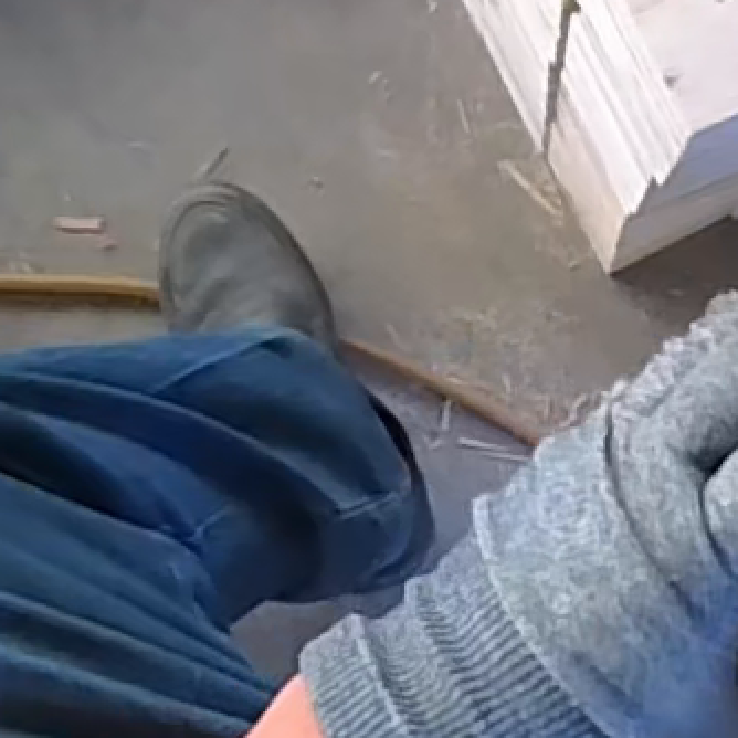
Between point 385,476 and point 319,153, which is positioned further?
point 319,153

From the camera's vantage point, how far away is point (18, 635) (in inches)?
14.68

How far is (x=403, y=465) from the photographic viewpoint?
730 mm

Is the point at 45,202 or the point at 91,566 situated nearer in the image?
the point at 91,566

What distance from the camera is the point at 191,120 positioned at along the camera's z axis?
874 millimetres

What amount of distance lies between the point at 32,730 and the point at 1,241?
1.872ft

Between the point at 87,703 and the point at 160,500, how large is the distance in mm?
158

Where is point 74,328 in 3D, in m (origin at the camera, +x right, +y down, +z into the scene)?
(-0.193, -0.028, 0.856)

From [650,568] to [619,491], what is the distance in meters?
0.021

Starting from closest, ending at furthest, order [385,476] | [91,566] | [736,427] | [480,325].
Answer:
[736,427], [91,566], [385,476], [480,325]

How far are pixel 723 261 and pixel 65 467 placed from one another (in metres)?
0.493

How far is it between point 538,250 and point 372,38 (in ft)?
0.627

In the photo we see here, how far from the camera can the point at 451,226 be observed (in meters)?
0.830

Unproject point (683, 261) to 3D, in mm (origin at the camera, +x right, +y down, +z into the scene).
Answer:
(210, -72, 817)

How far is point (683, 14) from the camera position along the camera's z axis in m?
0.521

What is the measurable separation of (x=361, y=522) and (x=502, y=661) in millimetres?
349

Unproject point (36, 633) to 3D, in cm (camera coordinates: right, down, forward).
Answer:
(-9.5, 7.6, 37.6)

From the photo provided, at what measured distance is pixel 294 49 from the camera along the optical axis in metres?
0.872

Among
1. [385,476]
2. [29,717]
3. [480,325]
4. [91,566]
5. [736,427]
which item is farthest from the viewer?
[480,325]

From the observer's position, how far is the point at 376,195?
0.843m

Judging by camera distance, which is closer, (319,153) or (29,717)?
(29,717)

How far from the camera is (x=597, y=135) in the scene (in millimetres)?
661

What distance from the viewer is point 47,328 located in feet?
2.813
